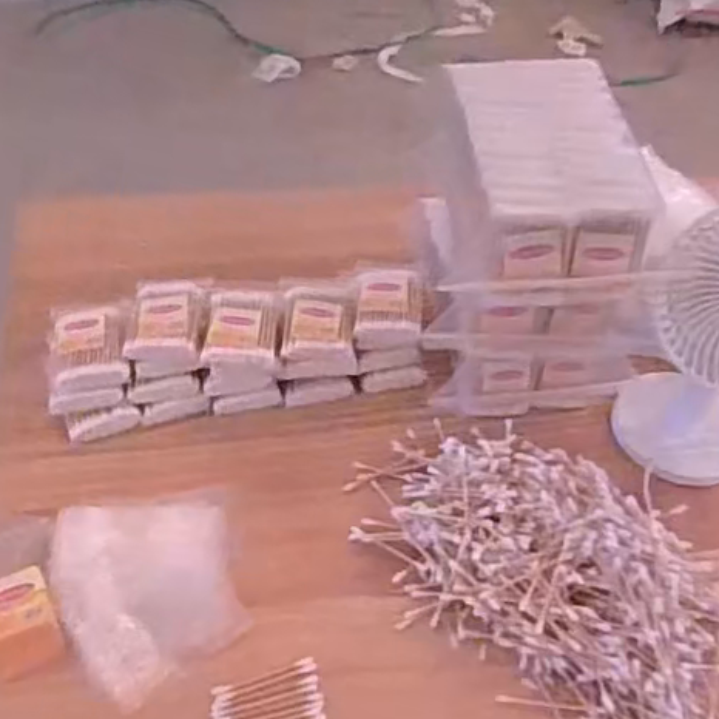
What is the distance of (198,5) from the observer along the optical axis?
209.5 centimetres

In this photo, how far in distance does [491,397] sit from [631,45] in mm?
2097

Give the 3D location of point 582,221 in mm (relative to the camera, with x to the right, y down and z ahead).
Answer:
(152, -94, 611)

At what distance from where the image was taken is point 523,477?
0.658 m

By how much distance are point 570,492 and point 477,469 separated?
6.9cm

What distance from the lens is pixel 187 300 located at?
28.99 inches

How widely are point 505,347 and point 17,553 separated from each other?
402 millimetres

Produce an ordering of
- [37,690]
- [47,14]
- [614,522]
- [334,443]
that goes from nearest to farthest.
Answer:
1. [37,690]
2. [614,522]
3. [334,443]
4. [47,14]

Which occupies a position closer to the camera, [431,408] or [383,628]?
[383,628]

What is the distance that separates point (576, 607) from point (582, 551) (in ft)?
0.124

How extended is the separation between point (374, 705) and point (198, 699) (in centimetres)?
12.1

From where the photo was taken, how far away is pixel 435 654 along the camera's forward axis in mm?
621

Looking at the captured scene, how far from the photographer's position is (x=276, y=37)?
2.229 m

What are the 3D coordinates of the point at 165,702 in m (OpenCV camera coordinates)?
(-0.128, 0.227, 0.578)

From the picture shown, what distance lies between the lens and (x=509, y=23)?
7.635ft

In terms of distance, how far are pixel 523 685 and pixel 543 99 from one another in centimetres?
43.2

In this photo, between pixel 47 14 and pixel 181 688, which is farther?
pixel 47 14

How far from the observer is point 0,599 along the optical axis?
58.1 centimetres

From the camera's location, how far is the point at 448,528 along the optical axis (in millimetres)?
637

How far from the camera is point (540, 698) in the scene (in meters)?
0.600

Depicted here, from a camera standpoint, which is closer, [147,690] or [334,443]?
[147,690]

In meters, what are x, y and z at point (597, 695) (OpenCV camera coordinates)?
(0.159, 0.224, 0.591)

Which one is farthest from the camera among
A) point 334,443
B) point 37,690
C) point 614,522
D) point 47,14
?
point 47,14
